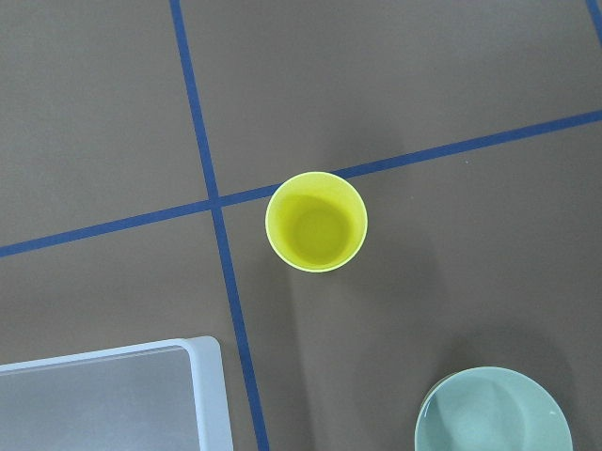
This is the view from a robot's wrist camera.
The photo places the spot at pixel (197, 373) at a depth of 0.30m.
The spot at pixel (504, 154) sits 0.40m from the camera.
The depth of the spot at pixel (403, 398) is 0.38m.
